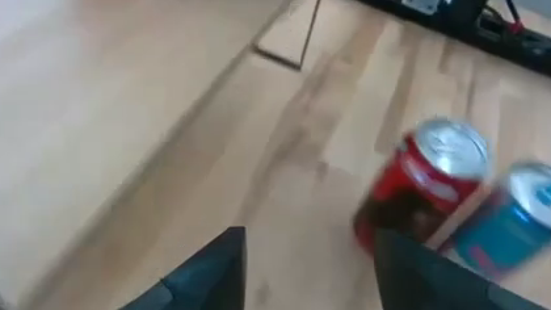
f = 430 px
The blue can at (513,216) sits 0.202 metres from the gripper's fingertips.
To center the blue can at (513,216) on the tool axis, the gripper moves 0.136 metres right and 0.058 metres down.
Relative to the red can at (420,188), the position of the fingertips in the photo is lower.
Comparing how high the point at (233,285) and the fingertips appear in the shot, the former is lower.
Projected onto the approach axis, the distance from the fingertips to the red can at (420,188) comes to 0.167 metres.
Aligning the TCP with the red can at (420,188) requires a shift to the right.
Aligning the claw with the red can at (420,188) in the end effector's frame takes 0.088 metres right and 0.052 metres down.
